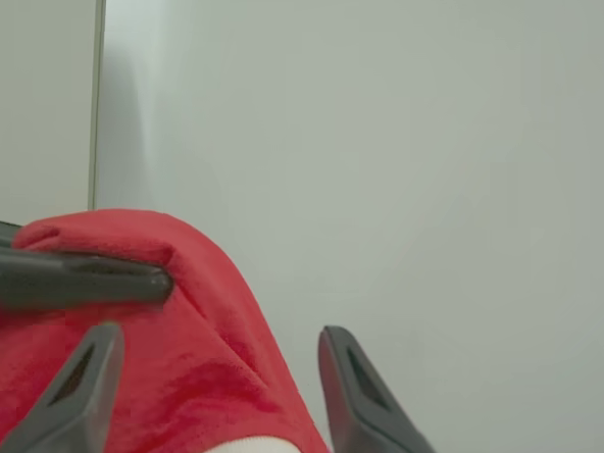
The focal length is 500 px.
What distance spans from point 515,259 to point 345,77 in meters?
0.328

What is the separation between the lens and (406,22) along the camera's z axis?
0.665 metres

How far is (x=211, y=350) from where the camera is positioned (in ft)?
0.400

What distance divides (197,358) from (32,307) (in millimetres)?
45

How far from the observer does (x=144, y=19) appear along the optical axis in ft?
2.360

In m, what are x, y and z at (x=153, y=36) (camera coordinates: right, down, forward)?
(-0.208, -0.264, 0.712)

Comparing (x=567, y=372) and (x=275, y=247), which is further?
(x=275, y=247)

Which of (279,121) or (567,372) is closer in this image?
(567,372)

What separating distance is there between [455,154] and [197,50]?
0.365 metres

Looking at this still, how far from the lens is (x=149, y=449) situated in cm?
11.2

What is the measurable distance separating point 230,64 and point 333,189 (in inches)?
8.85

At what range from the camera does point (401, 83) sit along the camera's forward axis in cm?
67.2

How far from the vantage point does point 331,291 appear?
0.749 meters

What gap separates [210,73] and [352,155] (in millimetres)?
224

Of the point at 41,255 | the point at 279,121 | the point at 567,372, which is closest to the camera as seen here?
the point at 41,255

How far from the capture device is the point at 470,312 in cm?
61.8

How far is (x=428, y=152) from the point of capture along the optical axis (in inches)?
25.67

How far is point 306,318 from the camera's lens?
30.70 inches

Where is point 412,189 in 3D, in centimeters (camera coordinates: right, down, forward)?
(13.5, -4.5, 66.4)

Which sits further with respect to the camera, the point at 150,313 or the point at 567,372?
the point at 567,372

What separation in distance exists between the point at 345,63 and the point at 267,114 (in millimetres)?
151

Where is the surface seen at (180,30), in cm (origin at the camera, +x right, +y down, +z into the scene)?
(-17.1, -27.1, 71.6)

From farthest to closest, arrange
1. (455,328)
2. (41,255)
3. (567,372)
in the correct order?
(455,328), (567,372), (41,255)
